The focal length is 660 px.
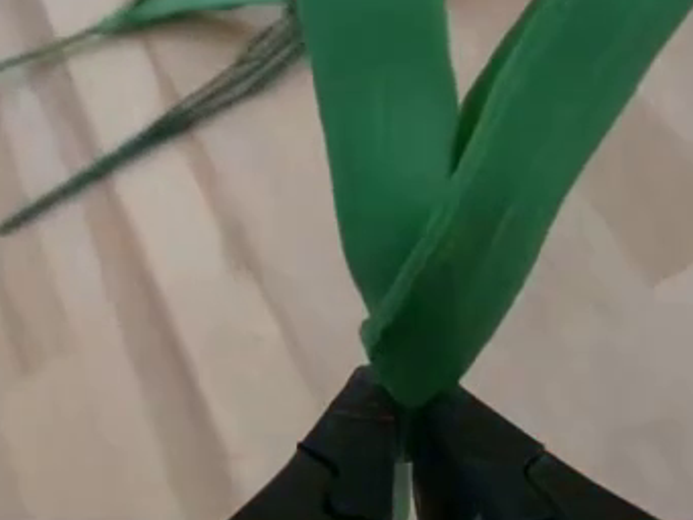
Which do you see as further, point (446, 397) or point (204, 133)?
point (204, 133)

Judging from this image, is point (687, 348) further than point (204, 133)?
No

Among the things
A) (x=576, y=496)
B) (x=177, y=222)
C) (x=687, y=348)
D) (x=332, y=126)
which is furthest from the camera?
(x=177, y=222)

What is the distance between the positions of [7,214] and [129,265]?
0.078 metres

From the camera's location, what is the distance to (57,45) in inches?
14.22

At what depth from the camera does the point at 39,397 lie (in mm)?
292

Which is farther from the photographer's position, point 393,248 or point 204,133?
point 204,133

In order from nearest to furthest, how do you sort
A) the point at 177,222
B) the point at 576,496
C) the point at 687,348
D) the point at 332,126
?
1. the point at 576,496
2. the point at 332,126
3. the point at 687,348
4. the point at 177,222

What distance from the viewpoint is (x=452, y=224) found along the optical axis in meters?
0.086

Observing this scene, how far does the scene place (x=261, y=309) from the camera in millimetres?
288

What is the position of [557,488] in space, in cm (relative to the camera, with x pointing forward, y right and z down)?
(6.5, 2.1, 2.3)

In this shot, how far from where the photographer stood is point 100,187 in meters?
0.325

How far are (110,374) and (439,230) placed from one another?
24.1 centimetres

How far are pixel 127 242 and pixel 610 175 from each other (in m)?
0.220

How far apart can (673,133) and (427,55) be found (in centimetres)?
23.8

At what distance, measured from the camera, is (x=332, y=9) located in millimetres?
83

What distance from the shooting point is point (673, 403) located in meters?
0.247

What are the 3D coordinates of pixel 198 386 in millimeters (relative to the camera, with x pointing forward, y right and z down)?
(281, -64, 55)

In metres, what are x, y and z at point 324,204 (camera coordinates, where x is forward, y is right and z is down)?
(0.300, -0.010, -0.025)

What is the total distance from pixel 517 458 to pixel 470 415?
0.013m

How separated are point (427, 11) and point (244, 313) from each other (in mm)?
219

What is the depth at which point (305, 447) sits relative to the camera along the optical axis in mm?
75

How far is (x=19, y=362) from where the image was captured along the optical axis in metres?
0.300
